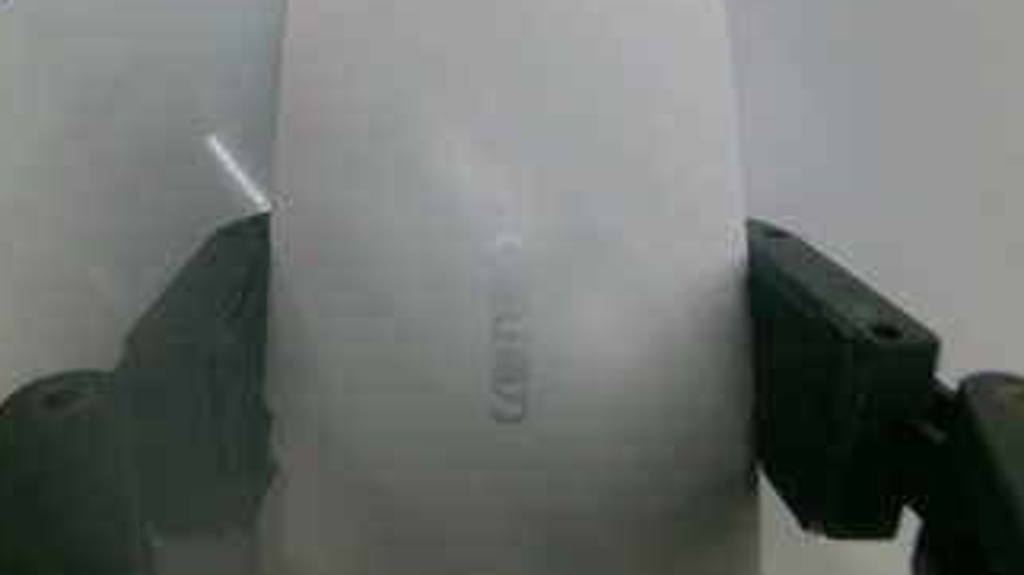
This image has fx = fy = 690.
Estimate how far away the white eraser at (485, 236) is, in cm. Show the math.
True span ≈ 5.9 cm
Edges: (275, 236), (745, 236)
Apparent span = 745 − 275 = 470 px
Depth = focal length × true span ÷ apparent span = 690 × 5.9 ÷ 470 = 8.7 cm
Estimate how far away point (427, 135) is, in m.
0.089
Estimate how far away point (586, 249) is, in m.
0.086
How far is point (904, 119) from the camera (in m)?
0.125
